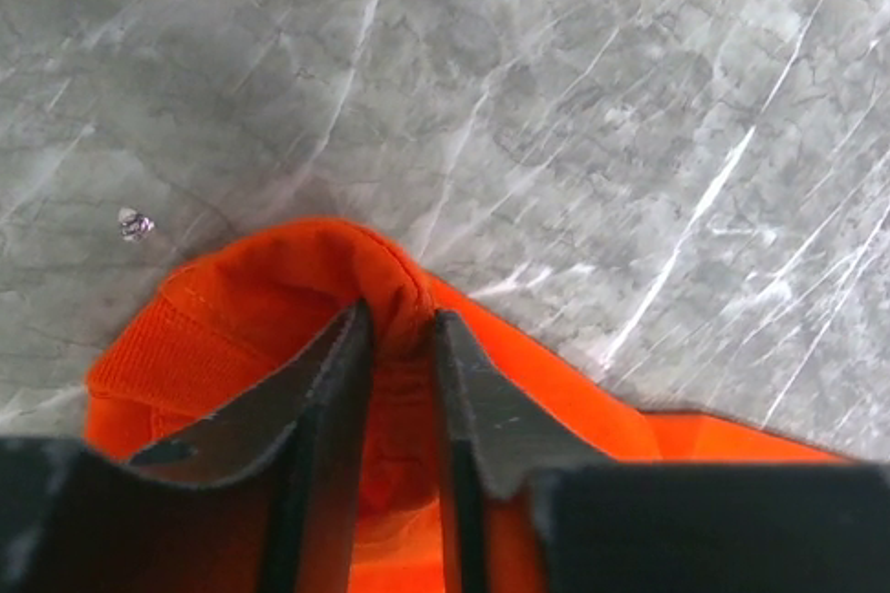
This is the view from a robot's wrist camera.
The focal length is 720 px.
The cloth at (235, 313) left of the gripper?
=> Yes.
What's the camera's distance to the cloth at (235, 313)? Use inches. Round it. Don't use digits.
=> Six inches.
